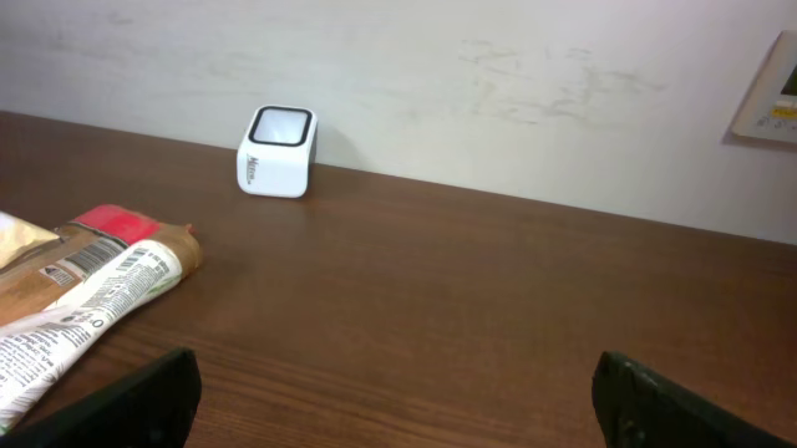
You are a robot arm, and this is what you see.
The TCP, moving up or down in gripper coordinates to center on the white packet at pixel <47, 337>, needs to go 10 cm down.
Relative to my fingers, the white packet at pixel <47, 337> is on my left.
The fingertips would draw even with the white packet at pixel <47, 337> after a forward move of 13 cm.
